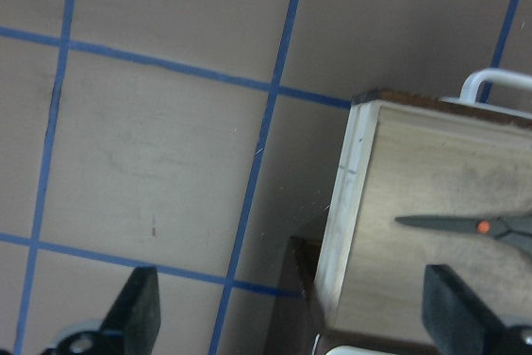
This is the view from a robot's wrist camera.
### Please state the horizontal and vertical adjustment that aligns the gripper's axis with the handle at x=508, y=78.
18.7 cm right, 6.4 cm up

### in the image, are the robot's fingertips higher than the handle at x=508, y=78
no

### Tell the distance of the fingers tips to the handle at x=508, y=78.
~29.7 cm

